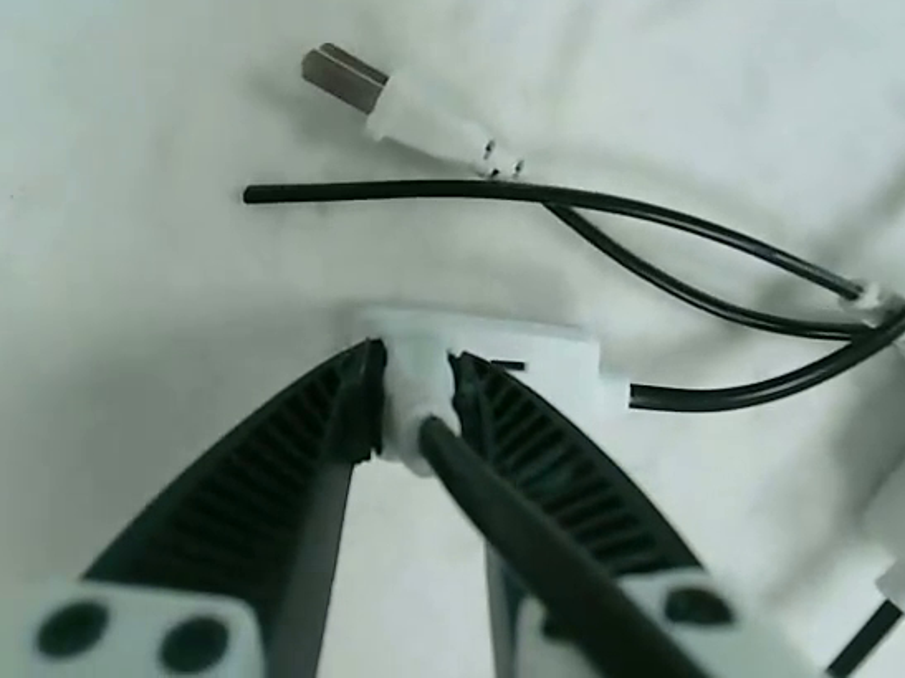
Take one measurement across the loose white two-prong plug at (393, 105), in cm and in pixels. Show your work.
Real span ≈ 4.6 cm
Edge pixels: (302, 75), (497, 140)
Apparent span = √((497 − 302)² + (140 − 75)²) = 206 px
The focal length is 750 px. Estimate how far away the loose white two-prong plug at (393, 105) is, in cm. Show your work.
Depth = focal length × real span / apparent span = 750 × 4.6 / 206 = 16.7 cm
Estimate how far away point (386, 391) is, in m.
0.126
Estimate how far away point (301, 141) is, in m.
0.171
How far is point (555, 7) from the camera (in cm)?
17.0
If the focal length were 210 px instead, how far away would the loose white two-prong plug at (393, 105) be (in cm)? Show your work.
Depth = focal length × real span / apparent span = 210 × 4.6 / 206 = 4.7 cm
